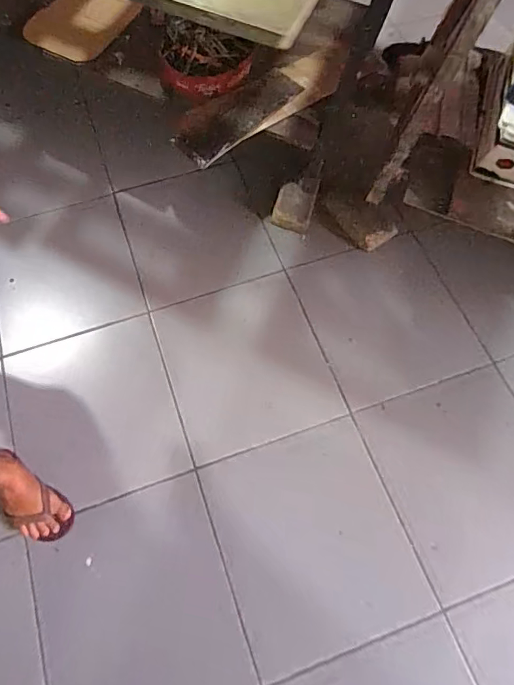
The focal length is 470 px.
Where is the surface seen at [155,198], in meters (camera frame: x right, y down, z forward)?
(-0.305, -0.436, 1.339)

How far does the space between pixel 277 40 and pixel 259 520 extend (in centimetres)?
106.2

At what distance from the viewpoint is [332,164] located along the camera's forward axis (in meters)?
1.343

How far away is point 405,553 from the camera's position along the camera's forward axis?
1.202 m

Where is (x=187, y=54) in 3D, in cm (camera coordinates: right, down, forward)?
(-19.0, -81.0, 117.3)

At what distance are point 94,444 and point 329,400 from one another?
1.901 ft

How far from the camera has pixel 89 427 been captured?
118.6 cm

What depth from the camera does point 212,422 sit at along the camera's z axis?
122.8cm

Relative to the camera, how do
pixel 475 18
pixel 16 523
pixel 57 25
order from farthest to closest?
pixel 57 25, pixel 16 523, pixel 475 18

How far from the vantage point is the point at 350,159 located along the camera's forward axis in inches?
52.82

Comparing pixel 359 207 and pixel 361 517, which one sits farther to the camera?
pixel 359 207

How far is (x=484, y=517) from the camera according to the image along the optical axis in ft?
4.207

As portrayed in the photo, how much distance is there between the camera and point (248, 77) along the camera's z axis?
1.161m

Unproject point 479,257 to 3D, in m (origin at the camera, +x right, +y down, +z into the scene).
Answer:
(0.577, -0.251, 1.369)

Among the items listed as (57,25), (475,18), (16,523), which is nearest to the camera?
(475,18)

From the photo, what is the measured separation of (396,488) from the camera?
4.144 feet

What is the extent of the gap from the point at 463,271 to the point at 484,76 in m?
0.514

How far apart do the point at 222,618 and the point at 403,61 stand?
1.652m

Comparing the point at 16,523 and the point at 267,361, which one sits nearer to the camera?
the point at 16,523

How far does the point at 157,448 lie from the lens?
119.2 centimetres

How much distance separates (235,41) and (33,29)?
64.9 centimetres

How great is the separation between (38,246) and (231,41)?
0.803 metres

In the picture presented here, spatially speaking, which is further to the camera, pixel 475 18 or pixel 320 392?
pixel 320 392
